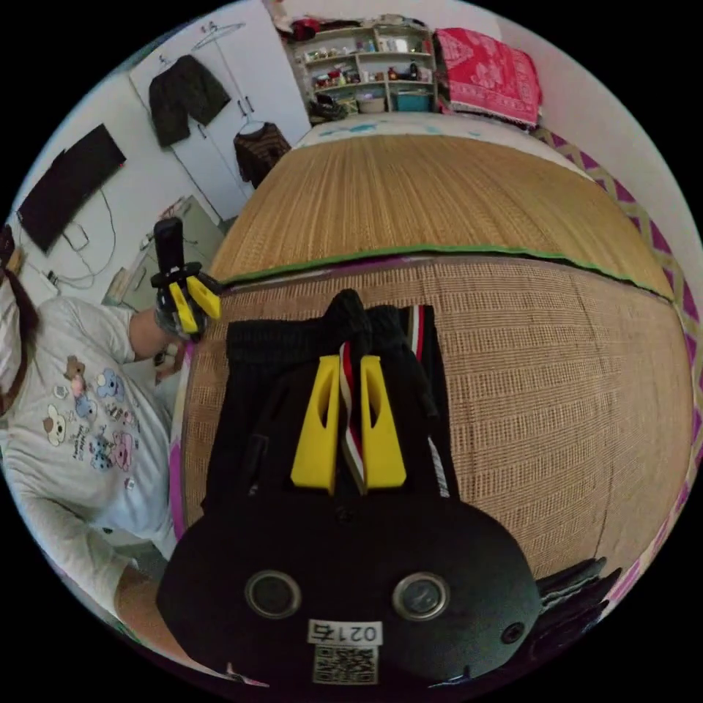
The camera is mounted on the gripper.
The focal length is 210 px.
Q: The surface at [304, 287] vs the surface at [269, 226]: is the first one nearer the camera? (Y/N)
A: Y
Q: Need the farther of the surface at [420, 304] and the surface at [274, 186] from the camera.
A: The surface at [274, 186]
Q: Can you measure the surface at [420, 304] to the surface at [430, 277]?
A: 5.1 centimeters
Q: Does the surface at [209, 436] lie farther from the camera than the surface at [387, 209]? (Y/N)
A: N
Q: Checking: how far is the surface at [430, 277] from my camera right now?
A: 28.3 centimeters
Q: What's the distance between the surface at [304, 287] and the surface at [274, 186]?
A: 51.2 centimeters
